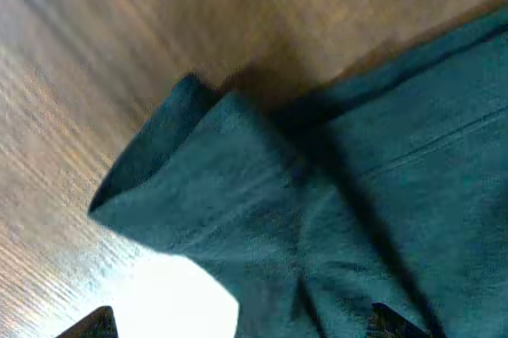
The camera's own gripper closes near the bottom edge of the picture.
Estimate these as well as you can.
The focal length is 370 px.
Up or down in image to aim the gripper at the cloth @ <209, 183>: Up
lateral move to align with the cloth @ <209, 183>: Left: 0.9 centimetres
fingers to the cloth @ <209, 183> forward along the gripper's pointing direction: 2.2 centimetres
